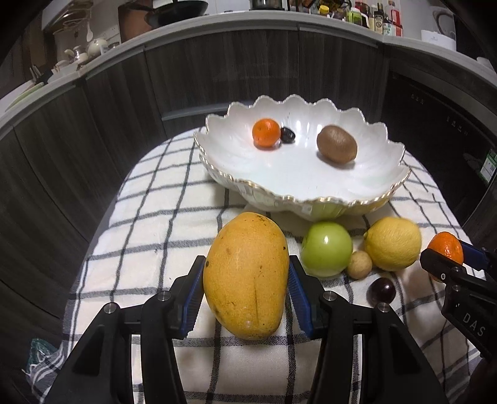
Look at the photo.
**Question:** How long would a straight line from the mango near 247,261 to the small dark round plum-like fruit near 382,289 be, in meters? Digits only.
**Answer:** 0.127

